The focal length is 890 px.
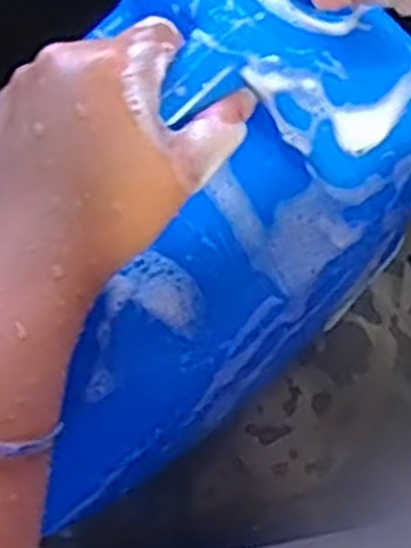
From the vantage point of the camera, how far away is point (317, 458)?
0.81 meters

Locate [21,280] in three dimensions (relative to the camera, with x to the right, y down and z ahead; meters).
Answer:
(-0.062, 0.002, 0.305)

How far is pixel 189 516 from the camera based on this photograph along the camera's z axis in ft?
2.60

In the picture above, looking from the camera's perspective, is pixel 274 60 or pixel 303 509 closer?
pixel 274 60

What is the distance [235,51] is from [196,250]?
0.10 m

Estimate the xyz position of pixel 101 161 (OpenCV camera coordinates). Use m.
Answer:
(-0.036, -0.039, 0.312)

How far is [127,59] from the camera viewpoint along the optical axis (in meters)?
0.32

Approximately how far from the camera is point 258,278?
0.40 metres

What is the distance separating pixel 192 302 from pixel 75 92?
0.12 metres

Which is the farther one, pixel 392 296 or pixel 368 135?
pixel 392 296

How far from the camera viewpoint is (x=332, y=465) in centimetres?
81.2

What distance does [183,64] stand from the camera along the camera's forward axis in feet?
1.15

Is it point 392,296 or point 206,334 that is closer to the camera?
point 206,334

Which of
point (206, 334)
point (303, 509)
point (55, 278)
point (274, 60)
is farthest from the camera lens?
point (303, 509)

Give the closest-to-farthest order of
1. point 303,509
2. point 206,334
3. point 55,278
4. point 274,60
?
1. point 55,278
2. point 274,60
3. point 206,334
4. point 303,509

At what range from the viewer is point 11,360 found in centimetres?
29.7

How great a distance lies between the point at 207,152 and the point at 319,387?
534mm

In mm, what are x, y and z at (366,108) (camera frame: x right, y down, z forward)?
(67, -70, 366)

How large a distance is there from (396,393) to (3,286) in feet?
1.94

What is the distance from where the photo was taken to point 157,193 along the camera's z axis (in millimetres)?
322

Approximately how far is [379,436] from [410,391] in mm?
51

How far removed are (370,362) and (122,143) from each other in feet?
1.89

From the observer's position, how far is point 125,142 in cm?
31.5
